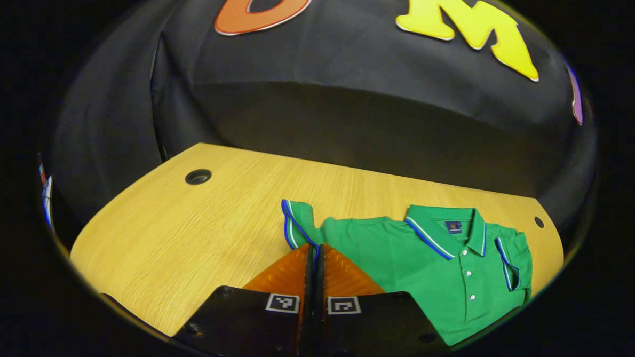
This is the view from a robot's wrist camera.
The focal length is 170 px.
Q: the depth at the spot at pixel <258, 101> (metres)?
A: 0.265 m
Q: Quick one: depth of the spot at pixel <425, 126> (metres)?
A: 0.235 m
Q: how far away is the spot at pixel <410, 259> from the camera in this shot
(in metres)
A: 0.152 m
Q: Depth reading at the spot at pixel <285, 250> (metres)?
A: 0.178 m
Q: How far back from the lens is the spot at pixel <334, 63> (metres)?
A: 0.208 m
Q: How much distance separates the camera from the spot at pixel <433, 100> (metres)?
A: 0.203 m
Q: distance from camera to the spot at pixel <383, 143> (metres)?
A: 0.270 m
Q: Using depth, how far is the spot at pixel <383, 143> from the spot at pixel <433, 100> (metres)?
A: 0.127 m
